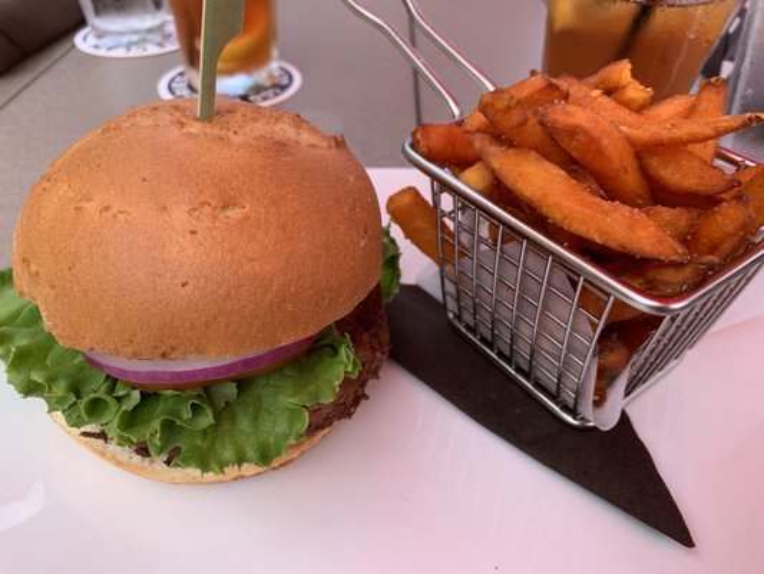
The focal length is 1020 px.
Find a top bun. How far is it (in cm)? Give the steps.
Location: (197, 234)
Endpoints: (13, 254), (377, 214)
Apparent size = sqrt((377 - 13)**2 + (254 - 214)**2) = 366 px
True size ~ 10.8 cm
Distance from the camera = focal length * true size / apparent size = 1020 * 10.8 / 366 = 30.1 cm
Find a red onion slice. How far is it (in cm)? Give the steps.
Location: (195, 366)
Endpoints: (95, 366), (307, 349)
Apparent size = sqrt((307 - 95)**2 + (366 - 349)**2) = 213 px
True size ~ 6.5 cm
Distance from the camera = focal length * true size / apparent size = 1020 * 6.5 / 213 = 31.1 cm
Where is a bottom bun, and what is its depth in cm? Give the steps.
Location: (179, 472)
Endpoints: (50, 415), (314, 444)
Apparent size = sqrt((314 - 50)**2 + (444 - 415)**2) = 266 px
True size ~ 8.4 cm
Distance from the camera = focal length * true size / apparent size = 1020 * 8.4 / 266 = 32.2 cm
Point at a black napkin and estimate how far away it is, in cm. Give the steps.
Location: (528, 418)
Endpoints: (387, 312), (694, 544)
Apparent size = sqrt((694 - 387)**2 + (544 - 312)**2) = 385 px
True size ~ 13.3 cm
Distance from the camera = focal length * true size / apparent size = 1020 * 13.3 / 385 = 35.2 cm
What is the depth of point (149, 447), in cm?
30.3
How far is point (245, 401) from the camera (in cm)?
32.0
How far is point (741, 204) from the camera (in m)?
0.282
